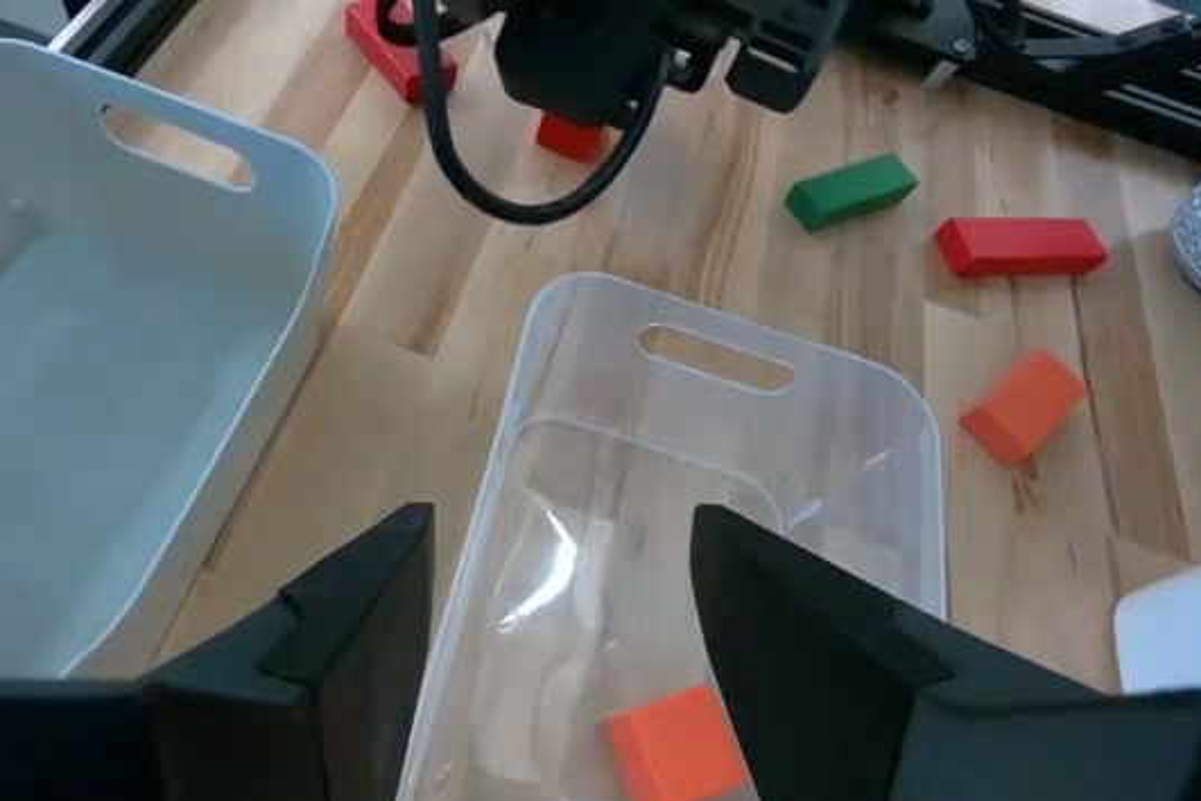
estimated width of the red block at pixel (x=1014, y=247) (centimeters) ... 3
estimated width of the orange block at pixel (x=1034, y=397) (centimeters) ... 3
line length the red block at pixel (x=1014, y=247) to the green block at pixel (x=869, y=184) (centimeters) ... 8
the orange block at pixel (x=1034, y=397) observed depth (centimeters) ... 34
